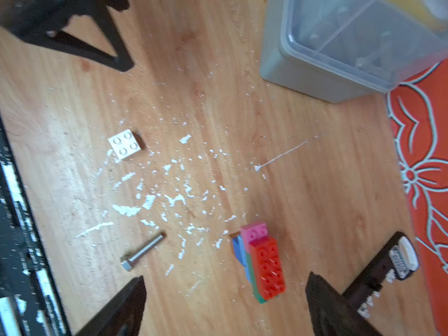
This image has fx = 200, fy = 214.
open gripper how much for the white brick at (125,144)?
3.7 cm.
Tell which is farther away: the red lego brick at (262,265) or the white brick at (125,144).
The white brick.
